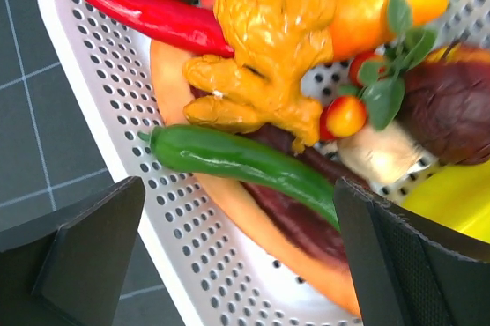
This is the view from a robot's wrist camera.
1. Tell me whether the pepper located at (190, 27) is left or right of the end effector.
I'd say left.
2. how far left or right do the fingers have to go to be in line with the white basket located at (243, 305)
0.3 centimeters to the right or so.
